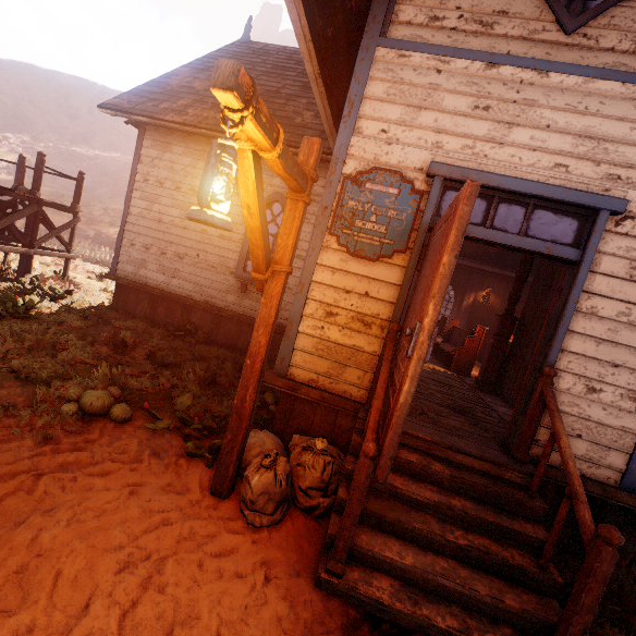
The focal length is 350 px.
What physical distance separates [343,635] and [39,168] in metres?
11.8

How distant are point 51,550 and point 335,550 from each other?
1.98m

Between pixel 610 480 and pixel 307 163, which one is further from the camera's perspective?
pixel 610 480

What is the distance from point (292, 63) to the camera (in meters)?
11.6

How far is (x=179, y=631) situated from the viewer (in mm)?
2054

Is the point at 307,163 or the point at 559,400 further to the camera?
the point at 559,400

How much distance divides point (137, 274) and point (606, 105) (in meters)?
9.42

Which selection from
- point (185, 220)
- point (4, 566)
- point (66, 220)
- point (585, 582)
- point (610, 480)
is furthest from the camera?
point (66, 220)

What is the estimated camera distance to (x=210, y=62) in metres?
11.2

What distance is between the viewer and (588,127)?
143 inches

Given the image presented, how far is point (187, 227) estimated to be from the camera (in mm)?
8726

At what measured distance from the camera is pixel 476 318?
1706cm

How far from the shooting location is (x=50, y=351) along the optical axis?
5.28 metres

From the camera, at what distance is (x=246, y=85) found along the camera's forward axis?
5.39ft

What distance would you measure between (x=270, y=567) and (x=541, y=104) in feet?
16.6

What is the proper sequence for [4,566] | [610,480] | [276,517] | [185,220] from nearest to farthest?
[4,566] < [276,517] < [610,480] < [185,220]

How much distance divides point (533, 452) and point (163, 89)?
11.4 meters

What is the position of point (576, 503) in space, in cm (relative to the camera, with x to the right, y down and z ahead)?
(195, 140, 267)

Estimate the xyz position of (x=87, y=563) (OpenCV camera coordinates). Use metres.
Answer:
(-1.56, 1.66, 2.30)

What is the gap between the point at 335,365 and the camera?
4218 mm

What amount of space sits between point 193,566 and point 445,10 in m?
5.82

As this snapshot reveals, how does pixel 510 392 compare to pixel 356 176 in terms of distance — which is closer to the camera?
pixel 356 176

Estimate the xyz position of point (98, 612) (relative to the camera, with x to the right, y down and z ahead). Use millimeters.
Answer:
(-1297, 1739, 2003)
